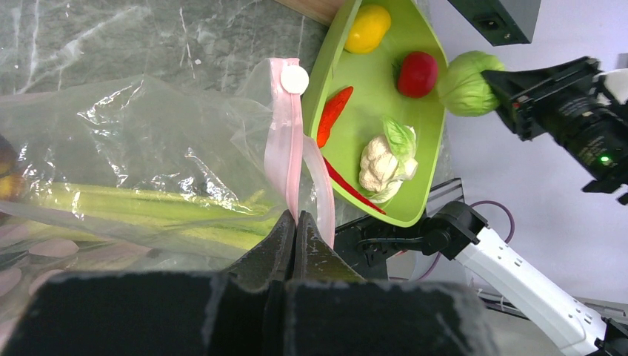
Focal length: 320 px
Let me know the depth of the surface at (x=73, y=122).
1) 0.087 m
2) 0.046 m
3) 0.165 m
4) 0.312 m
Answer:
4
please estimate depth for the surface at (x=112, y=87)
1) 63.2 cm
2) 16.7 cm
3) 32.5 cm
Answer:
3
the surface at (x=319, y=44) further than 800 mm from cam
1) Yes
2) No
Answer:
2
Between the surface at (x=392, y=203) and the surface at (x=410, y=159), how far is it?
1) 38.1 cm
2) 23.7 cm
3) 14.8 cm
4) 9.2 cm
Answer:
4
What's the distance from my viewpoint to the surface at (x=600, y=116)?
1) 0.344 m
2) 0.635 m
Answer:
1
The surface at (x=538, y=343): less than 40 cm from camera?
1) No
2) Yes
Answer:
1
